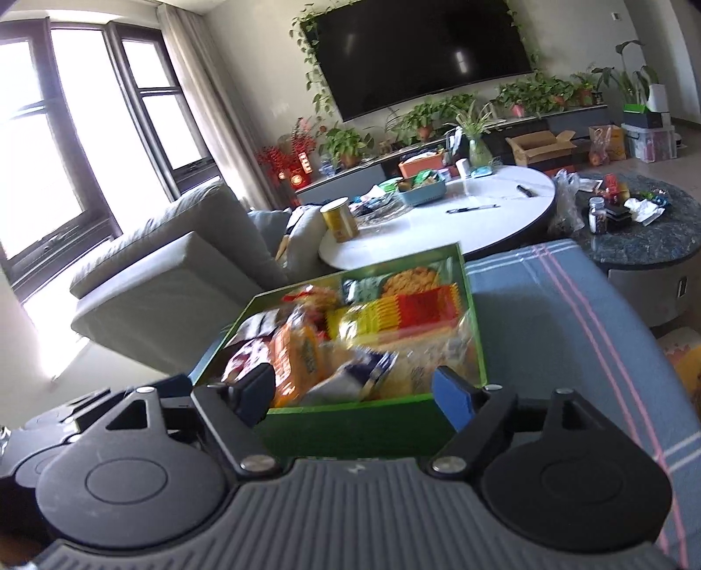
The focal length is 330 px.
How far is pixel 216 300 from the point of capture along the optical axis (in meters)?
0.585

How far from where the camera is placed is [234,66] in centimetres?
201.0

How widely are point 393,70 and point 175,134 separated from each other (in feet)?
5.209

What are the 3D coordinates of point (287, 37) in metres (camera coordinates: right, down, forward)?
(-0.503, -1.925, 1.874)

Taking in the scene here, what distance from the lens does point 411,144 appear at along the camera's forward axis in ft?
7.050

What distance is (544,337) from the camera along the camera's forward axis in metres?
0.255

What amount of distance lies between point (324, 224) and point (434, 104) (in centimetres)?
154.5

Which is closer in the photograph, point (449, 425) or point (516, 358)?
point (449, 425)

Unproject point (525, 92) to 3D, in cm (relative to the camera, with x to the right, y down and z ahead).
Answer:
(123.8, -144.3, 179.6)

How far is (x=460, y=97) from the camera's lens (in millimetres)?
1924

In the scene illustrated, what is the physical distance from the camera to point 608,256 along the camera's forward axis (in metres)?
0.548

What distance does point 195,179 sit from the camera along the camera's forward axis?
1.877 meters

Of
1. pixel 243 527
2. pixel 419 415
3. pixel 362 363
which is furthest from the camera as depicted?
pixel 362 363

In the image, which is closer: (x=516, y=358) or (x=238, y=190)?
(x=516, y=358)

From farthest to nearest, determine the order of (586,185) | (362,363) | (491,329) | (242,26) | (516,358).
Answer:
(242,26) > (586,185) > (491,329) > (516,358) > (362,363)

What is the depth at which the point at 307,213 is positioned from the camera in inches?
40.78

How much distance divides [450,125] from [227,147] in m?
1.577

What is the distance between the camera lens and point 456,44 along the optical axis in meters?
1.772

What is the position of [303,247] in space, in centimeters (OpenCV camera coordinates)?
(-14.2, -12.4, 89.9)

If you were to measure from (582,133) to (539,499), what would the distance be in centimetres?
271.9

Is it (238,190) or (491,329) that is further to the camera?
(238,190)

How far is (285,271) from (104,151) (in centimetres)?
136.3

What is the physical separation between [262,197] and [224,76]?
108.6 centimetres
